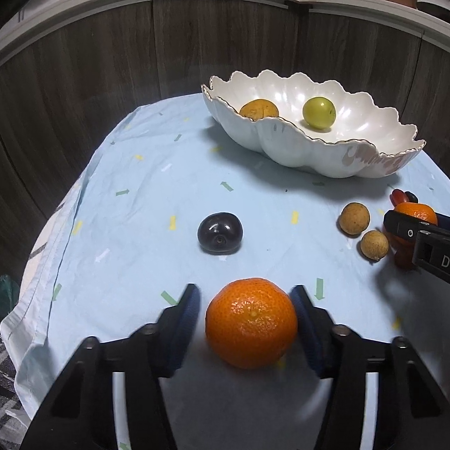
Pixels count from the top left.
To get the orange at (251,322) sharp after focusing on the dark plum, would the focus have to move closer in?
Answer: Yes.
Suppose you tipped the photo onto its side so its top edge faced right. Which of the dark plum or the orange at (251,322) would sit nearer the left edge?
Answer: The orange.
